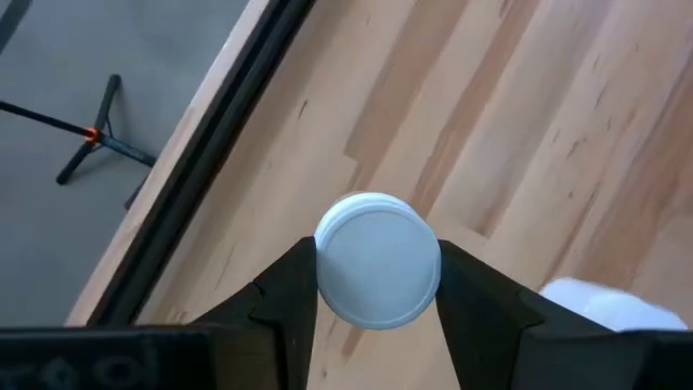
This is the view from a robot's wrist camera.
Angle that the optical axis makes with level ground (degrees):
83
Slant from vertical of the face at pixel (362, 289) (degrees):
85
